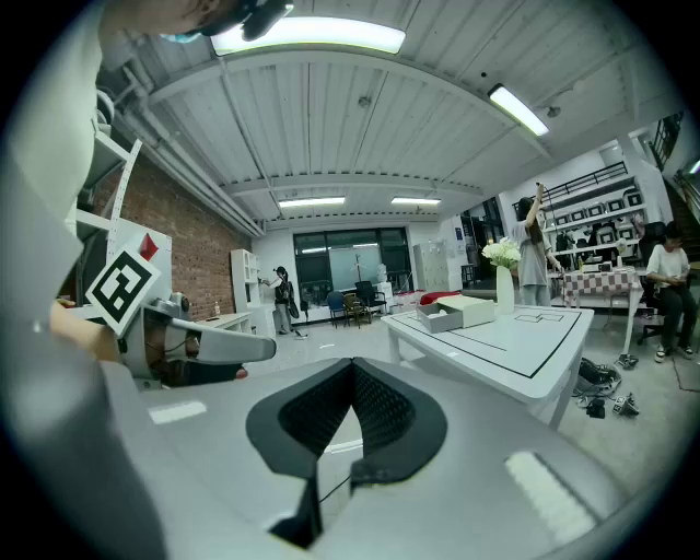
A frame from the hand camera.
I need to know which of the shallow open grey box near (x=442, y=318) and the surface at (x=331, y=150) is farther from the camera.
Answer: The surface at (x=331, y=150).
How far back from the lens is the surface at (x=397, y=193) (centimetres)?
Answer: About 323.0 cm.
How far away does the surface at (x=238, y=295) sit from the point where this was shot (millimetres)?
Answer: About 2701 mm.
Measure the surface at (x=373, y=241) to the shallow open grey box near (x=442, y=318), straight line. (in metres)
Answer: About 4.026 m.
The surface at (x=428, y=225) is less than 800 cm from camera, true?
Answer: Yes.
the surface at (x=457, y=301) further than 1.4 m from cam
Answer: No.
